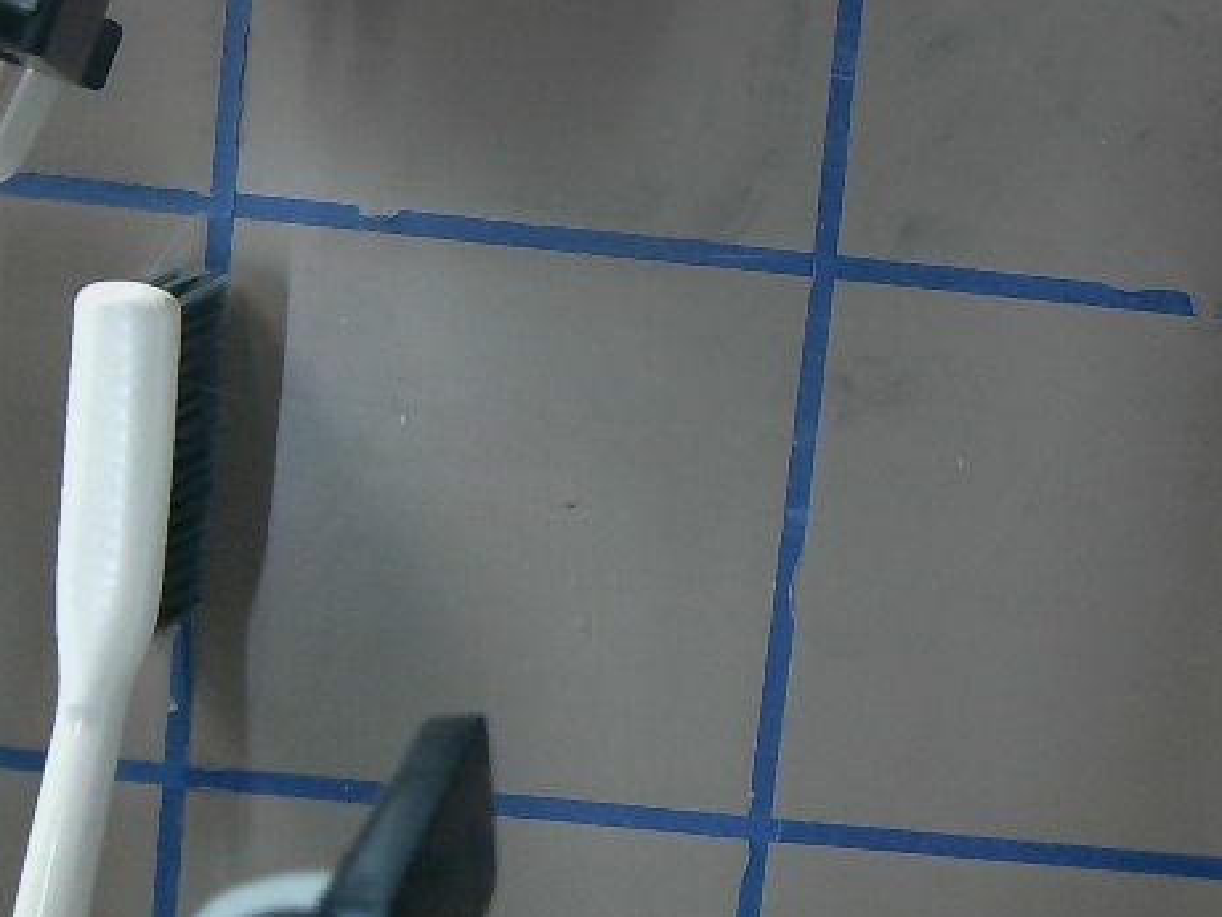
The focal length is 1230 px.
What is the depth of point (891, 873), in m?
0.520
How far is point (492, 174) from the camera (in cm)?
49.7
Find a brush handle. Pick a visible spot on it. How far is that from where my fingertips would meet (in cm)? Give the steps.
Where the fingertips would meet: at (861, 745), depth ≈ 16.0 cm
Brush handle: at (120, 400), depth ≈ 44.2 cm
Ahead = object depth - fingertip depth = 44.2 - 16.0 = 28.2 cm
Right of the fingertips ≈ -24.8 cm
Down from the fingertips ≈ -1.8 cm
Distance = √(ahead² + right² + down²) = √(28.2² + (-24.8)² + (-1.8)²) = 37.6 cm
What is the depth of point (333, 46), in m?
0.492
